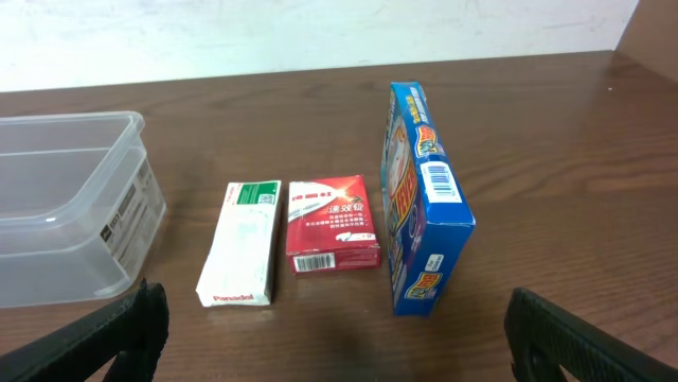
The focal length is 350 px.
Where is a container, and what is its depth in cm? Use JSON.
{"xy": [83, 202], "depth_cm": 20.6}
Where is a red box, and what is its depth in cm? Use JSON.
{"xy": [333, 244], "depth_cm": 25.9}
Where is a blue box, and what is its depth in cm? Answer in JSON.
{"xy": [427, 211], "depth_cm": 18.4}
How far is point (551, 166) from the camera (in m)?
0.37
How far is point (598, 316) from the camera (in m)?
0.24
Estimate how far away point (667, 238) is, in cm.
29.0
